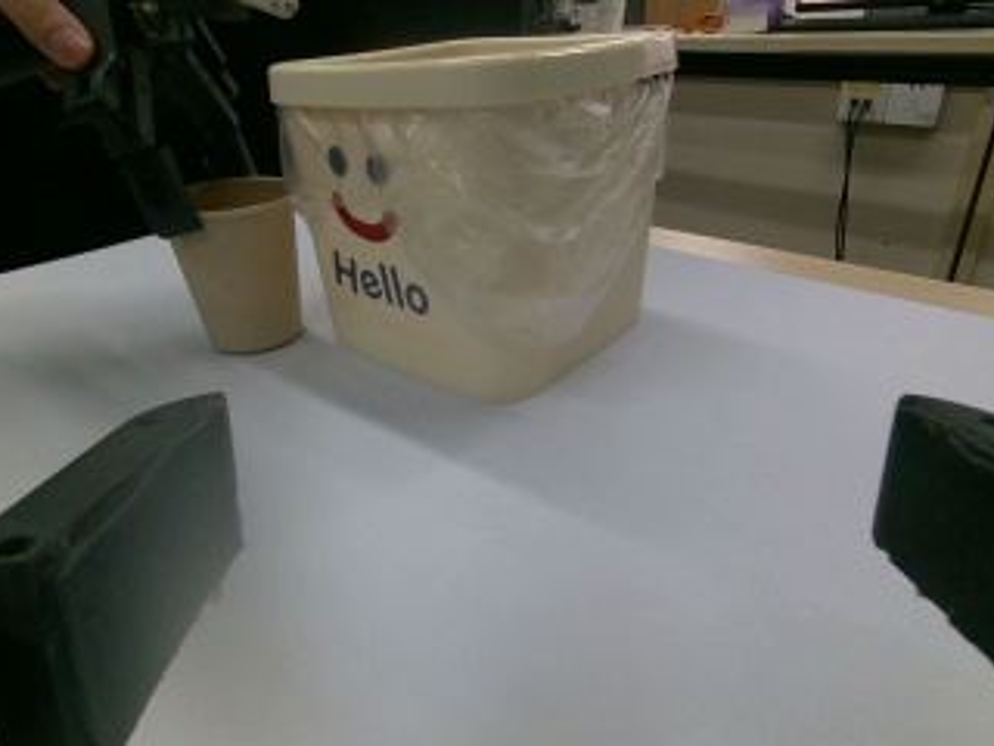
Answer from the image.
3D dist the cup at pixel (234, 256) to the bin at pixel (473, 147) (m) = 0.146
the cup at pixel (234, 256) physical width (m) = 0.055
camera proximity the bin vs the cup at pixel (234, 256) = bin
